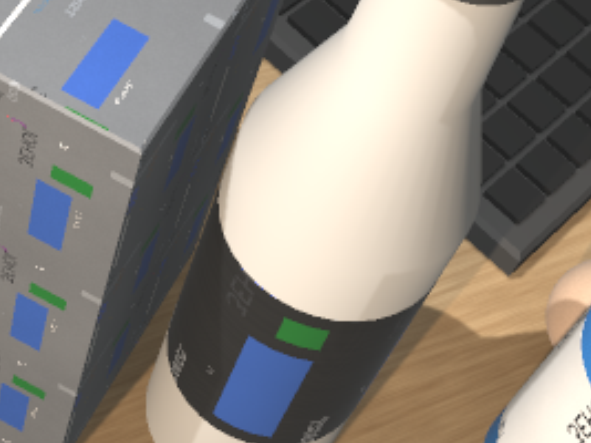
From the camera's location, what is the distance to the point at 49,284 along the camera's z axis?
356mm

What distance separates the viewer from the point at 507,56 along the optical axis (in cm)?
55.7

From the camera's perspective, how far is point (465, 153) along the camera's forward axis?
1.084 feet

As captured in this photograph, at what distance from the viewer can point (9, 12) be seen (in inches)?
12.29

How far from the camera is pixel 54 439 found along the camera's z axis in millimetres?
420

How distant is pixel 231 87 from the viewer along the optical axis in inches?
14.93

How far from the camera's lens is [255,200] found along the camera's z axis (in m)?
0.342
